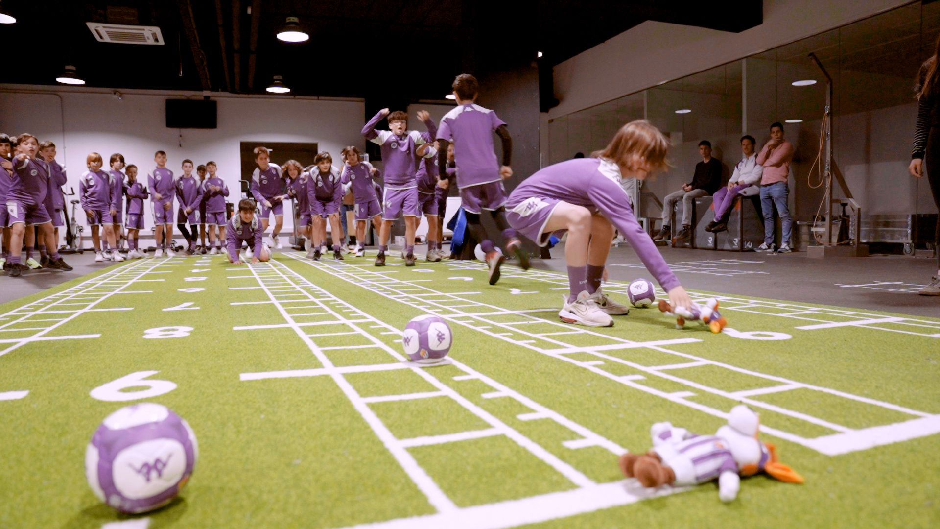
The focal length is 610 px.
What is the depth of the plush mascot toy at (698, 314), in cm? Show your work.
Edge pixels: (658, 309), (718, 307)
Physical span: about 27.8 cm
Span in pixels = sqrt((718 - 658)^2 + (309 - 307)^2) = 60 px
Distance = focal length * physical span / span in pixels = 610 * 27.8 / 60 = 282.6 cm
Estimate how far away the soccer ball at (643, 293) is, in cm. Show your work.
Edge pixels: (640, 278), (640, 308)
Physical span: about 18.3 cm
Span in pixels = 308 - 278 = 30 px
Distance = focal length * physical span / span in pixels = 610 * 18.3 / 30 = 372.1 cm
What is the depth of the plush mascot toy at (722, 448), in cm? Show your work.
Edge pixels: (619, 458), (803, 481)
Physical span: about 36.5 cm
Span in pixels = sqrt((803 - 619)^2 + (481 - 458)^2) = 185 px
Distance = focal length * physical span / span in pixels = 610 * 36.5 / 185 = 120.4 cm
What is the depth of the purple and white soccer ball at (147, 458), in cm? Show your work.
Edge pixels: (85, 456), (197, 456)
Physical span: about 20.5 cm
Span in pixels = 197 - 85 = 112 px
Distance = focal length * physical span / span in pixels = 610 * 20.5 / 112 = 111.7 cm
